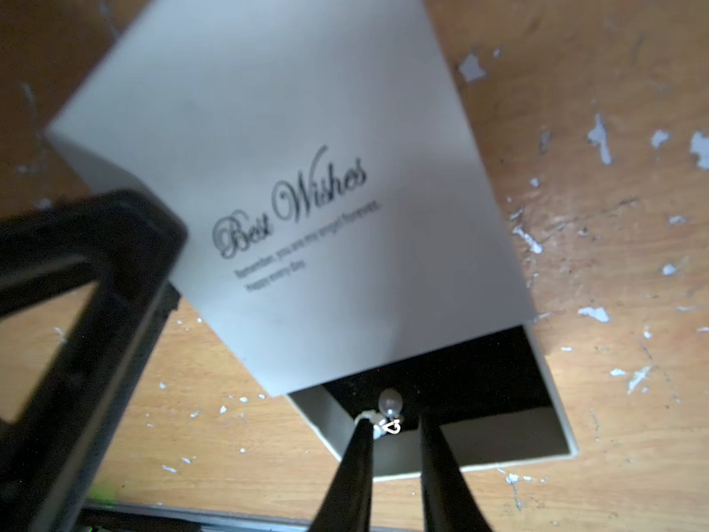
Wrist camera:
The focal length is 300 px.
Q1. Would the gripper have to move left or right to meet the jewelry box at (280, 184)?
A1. The answer is left.

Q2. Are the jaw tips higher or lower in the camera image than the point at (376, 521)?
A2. In the camera image, the jaw tips appear higher than the point at (376, 521).

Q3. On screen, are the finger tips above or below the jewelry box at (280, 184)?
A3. In the photo, the finger tips are below the jewelry box at (280, 184).

